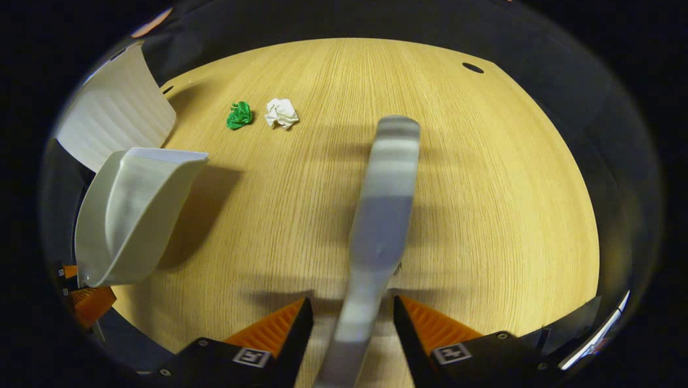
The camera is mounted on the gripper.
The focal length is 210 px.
1. dist the wooden worktop at pixel column 502, row 186 to the spot at pixel column 365, row 95?
0.200 metres.
2. camera to the spot at pixel column 365, row 95 distance pls
0.235 metres.
3. Which one is farther, camera-wise: the spot at pixel column 235, row 284 or the wooden worktop at pixel column 502, row 186?
The wooden worktop at pixel column 502, row 186.
4. The spot at pixel column 402, row 365 is how far from the spot at pixel column 248, row 69?
0.528 metres.
5. Depth comparison between the spot at pixel column 211, row 277 and the spot at pixel column 248, row 69: which is farther?
The spot at pixel column 248, row 69.
6. Find the real distance, not the image one, between the spot at pixel column 484, row 283 and the spot at pixel column 341, row 196.
0.163 metres.
